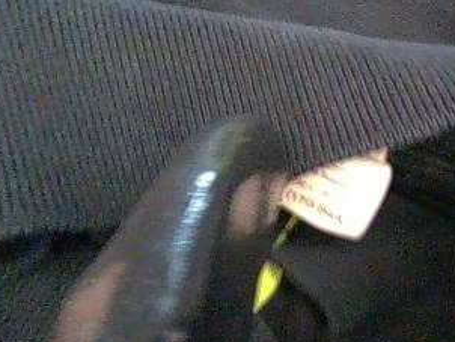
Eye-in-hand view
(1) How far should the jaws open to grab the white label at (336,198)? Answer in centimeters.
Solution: approximately 1.3 cm
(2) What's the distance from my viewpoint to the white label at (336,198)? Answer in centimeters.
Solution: approximately 10.8 cm
